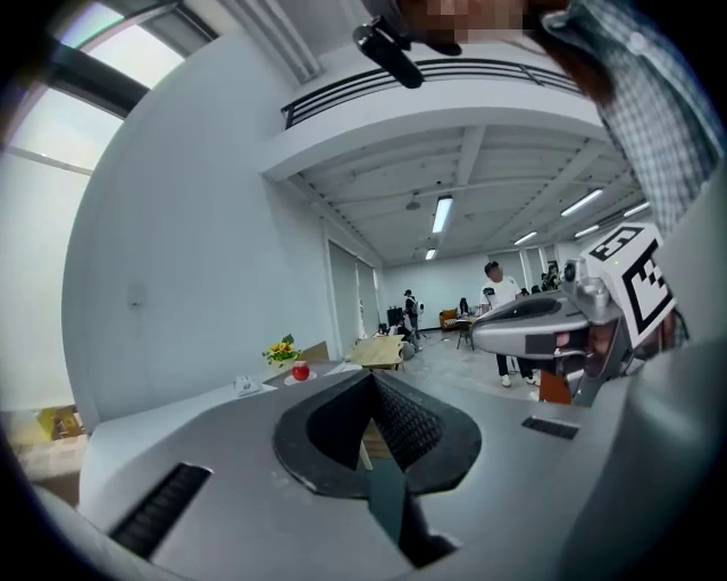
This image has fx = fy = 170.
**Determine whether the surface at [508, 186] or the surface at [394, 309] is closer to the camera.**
surface at [508, 186]

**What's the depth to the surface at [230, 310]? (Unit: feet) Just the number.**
3.0

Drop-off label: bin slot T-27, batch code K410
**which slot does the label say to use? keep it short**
Slot T-27

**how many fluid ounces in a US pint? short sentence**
A US pint is 16 US fluid ounces.

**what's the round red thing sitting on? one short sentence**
The round red thing is sitting on a white plate.

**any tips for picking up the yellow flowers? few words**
Grip gently, avoid crushing petals

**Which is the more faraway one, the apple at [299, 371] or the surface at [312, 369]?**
surface at [312, 369]

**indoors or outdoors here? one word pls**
Indoors

